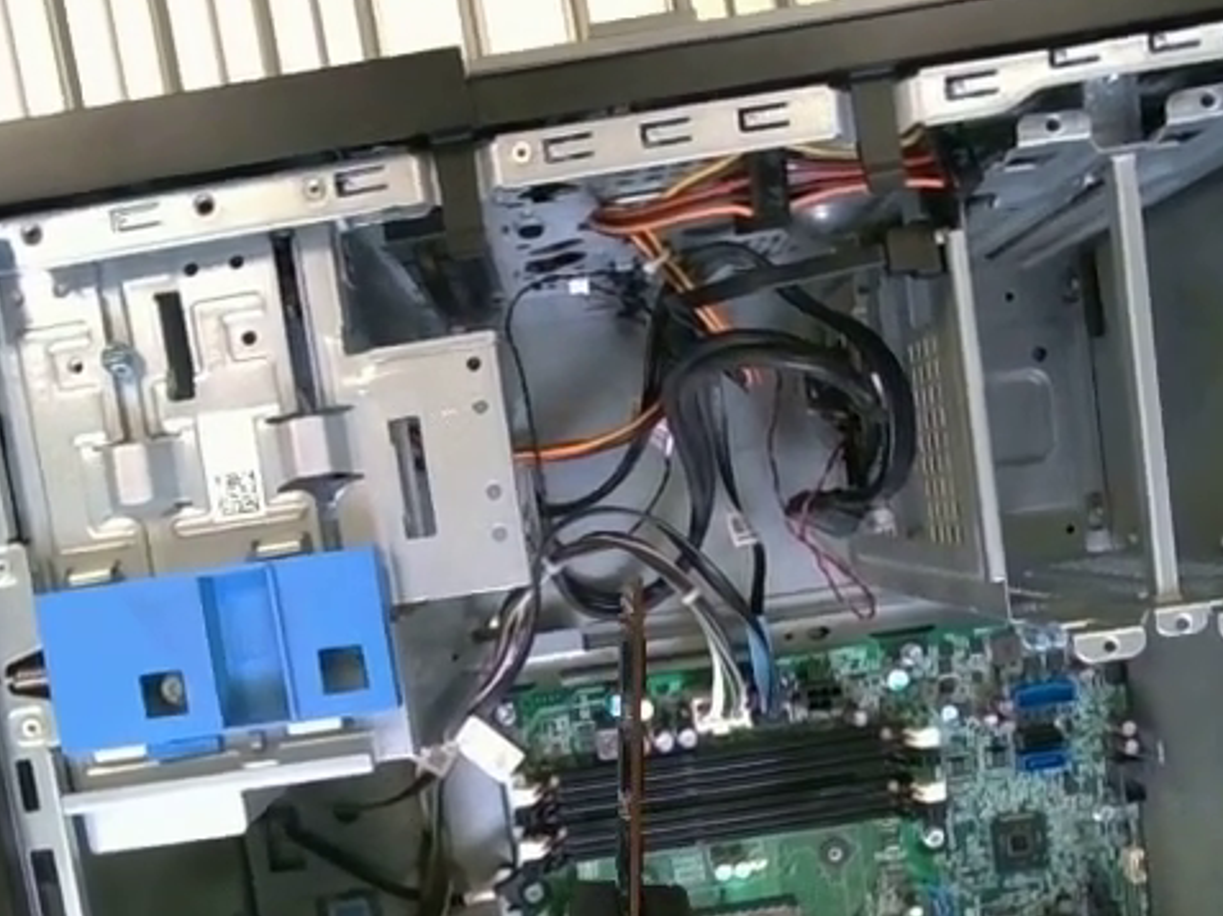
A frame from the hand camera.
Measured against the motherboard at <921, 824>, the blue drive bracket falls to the left in the image.
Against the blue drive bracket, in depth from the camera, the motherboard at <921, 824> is farther.
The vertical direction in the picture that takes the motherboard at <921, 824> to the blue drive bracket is up.
